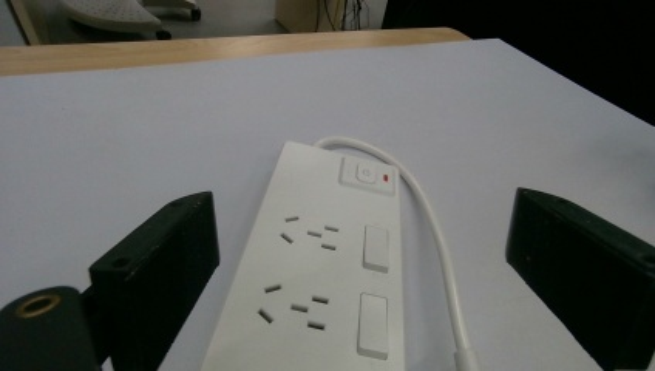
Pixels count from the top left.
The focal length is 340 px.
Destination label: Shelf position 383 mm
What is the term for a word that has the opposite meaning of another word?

An antonym

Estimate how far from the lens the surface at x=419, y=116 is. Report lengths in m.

0.347 metres

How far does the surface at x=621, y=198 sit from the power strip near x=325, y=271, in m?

0.316 metres

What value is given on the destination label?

The label gives a value of 383 mm.

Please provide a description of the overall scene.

A white power strip with its cable lies on a pale surface, with sockets and switches visible on its face. Two dark gripper fingers enter the view from the left and right. A wooden edge runs along the far side of the surface, and part of a room is visible beyond it.

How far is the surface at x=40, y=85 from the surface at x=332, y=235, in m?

0.269 metres

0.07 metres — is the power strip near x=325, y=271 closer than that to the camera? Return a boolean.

false

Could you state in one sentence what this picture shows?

The picture shows a white power strip on a pale surface, viewed between the two dark fingers of a gripper.

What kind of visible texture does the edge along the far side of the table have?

It has a light wood-grain appearance.

